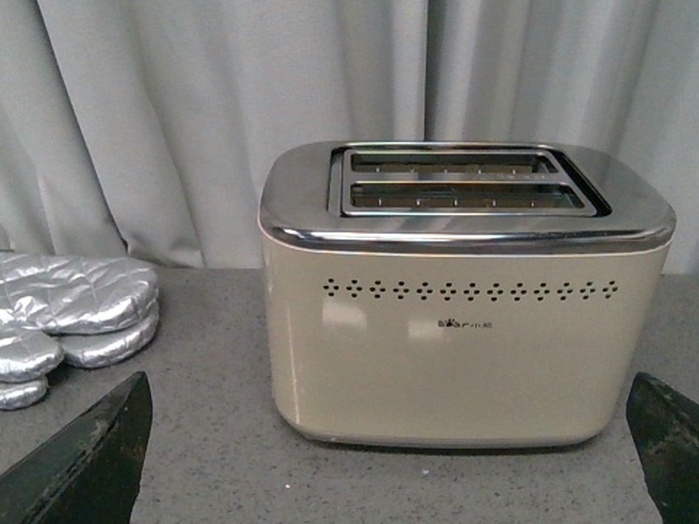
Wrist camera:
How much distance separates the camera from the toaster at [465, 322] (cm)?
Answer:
Approx. 34.6 centimetres.
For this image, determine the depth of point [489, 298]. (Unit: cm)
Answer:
Approx. 33.8 centimetres.
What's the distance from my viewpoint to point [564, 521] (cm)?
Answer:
Approx. 37.2 centimetres.
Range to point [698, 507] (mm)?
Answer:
Approx. 85 millimetres.
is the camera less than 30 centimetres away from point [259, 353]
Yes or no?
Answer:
No.
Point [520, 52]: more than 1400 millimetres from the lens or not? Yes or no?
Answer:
No.
